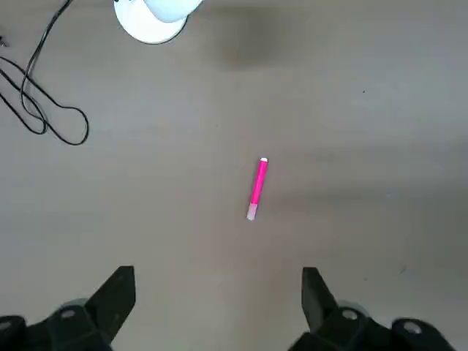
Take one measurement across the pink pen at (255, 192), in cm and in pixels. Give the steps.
Physical span ≈ 13.3 cm
Endpoints: (249, 220), (264, 158)
Apparent span = √((264 − 249)² + (220 − 158)²) = 64 px
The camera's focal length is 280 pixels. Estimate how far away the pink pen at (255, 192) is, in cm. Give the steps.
Distance from the camera = focal length × physical span ÷ apparent span = 280 × 13.3 ÷ 64 = 58.2 cm
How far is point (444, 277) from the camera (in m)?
0.621
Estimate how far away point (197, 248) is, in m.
0.614
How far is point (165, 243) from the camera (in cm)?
61.3
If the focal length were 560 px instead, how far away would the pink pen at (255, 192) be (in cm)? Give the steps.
Distance from the camera = focal length × physical span ÷ apparent span = 560 × 13.3 ÷ 64 = 116.4 cm
